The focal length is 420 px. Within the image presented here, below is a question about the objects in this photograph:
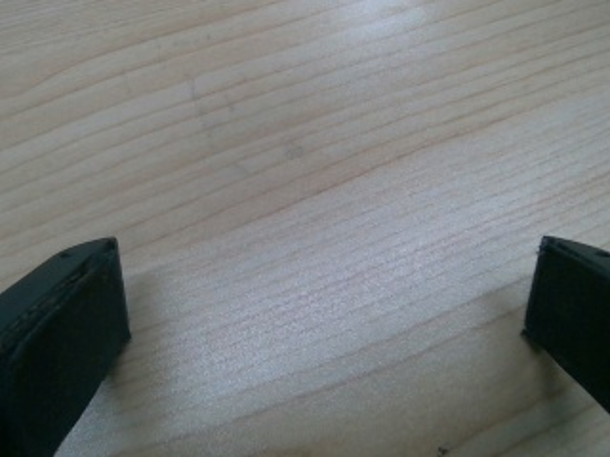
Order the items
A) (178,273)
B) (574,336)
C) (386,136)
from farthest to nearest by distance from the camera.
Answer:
(386,136) → (178,273) → (574,336)

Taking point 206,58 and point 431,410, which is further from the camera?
point 206,58

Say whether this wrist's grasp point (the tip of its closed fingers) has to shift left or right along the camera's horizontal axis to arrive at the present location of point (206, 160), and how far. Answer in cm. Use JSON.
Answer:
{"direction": "left", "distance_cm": 3.1}

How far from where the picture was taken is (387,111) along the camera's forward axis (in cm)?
12.6

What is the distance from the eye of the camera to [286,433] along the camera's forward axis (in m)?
0.088

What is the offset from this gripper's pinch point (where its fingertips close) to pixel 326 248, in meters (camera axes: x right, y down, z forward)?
(0.002, -0.002, -0.008)

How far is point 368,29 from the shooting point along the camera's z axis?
0.141m

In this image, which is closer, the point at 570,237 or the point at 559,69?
the point at 570,237

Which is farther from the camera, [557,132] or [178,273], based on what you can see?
[557,132]

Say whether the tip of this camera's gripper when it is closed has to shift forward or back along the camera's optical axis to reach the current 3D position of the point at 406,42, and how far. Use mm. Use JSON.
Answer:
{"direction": "forward", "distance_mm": 25}

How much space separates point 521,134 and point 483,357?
0.220ft

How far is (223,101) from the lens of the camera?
0.125m

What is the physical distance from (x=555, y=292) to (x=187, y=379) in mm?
78

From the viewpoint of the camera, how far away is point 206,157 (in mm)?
117

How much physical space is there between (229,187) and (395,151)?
1.90 inches

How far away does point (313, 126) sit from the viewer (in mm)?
123

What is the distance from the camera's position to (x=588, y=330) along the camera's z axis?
0.074 metres

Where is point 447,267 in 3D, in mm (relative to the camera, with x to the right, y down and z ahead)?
(35, 10, 105)

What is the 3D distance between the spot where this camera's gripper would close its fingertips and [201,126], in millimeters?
51

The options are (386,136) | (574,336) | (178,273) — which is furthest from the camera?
(386,136)

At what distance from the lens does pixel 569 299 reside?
77 millimetres

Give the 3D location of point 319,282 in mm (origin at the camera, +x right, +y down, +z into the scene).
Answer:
(3, 13, 102)

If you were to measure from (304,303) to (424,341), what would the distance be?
2.9 cm

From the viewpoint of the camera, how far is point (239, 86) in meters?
0.128

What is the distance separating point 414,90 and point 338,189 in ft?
0.143

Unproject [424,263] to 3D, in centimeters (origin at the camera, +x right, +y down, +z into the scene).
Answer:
(3.0, 0.9, 10.5)

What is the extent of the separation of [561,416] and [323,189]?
75 mm
